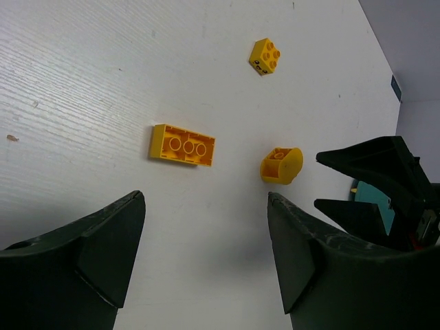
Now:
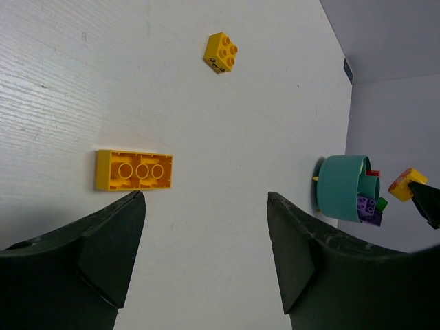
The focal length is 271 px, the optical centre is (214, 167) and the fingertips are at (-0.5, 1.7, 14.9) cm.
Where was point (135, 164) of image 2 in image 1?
[183, 140]
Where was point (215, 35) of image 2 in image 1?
[260, 41]
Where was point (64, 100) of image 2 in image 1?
[133, 81]
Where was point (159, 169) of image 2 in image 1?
[203, 148]
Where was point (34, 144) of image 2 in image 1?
[108, 113]
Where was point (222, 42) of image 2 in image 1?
[266, 47]
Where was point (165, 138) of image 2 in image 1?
[210, 124]
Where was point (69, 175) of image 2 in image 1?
[130, 143]
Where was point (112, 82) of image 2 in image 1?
[171, 72]
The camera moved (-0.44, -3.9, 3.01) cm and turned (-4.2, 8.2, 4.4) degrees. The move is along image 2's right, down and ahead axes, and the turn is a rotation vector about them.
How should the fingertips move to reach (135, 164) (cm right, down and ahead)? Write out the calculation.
In image 1: (183, 140)
Lens distortion: small
Corrected for the turn = (183, 140) rotated by (4.2, -8.2, -4.4) degrees = (139, 123)
Parallax in y = 123 - 164 = -41 px
Pixels from centre = 123 - 167 = -44 px
Depth = (focal length · move down - pixels from centre · move ahead) / parallax = (271 · (-3.9) - (-44) · 3.01) / (-41) = (-1056.9 - (-132.44)) / (-41) = -924.46 / (-41) = 22.5 cm
Right of the camera = (x - centre x) · depth / focal length = (135 - 214) · 22.5 / 271 = -6.6 cm
Down from the camera = (y - centre y) · depth / focal length = (164 - 167) · 22.5 / 271 = -0.2 cm
Offset = (right, down, depth) - fingertips = (-6.6, -0.2, 22.5) - (-0.5, 1.7, 14.9) = (-6.1, -1.9, 7.6) cm
Between the fingers? no
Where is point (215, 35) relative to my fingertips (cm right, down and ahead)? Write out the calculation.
In image 1: (260, 41)
Lens distortion: small
Corrected for the turn = (260, 41) rotated by (4.2, -8.2, -4.4) degrees = (211, 16)
Parallax in y = 16 - 35 = -19 px
Pixels from centre = 16 - 167 = -151 px
Depth = (focal length · move down - pixels from centre · move ahead) / parallax = (271 · (-3.9) - (-151) · 3.01) / (-19) = (-1056.9 - (-454.51)) / (-19) = -602.39 / (-19) = 31.7 cm
Right of the camera ≈ 0.1 cm
Down from the camera ≈ -15.7 cm
Offset = (right, down, depth) - fingertips = (0.1, -15.7, 31.7) - (-0.5, 1.7, 14.9) = (0.6, -17.4, 16.8) cm
Between the fingers? no
